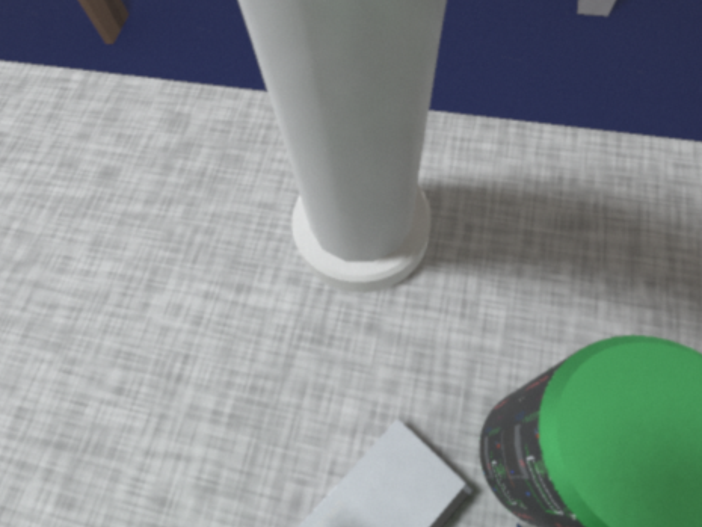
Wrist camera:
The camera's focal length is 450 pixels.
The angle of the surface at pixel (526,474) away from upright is 0 degrees.
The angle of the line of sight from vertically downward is 26 degrees.
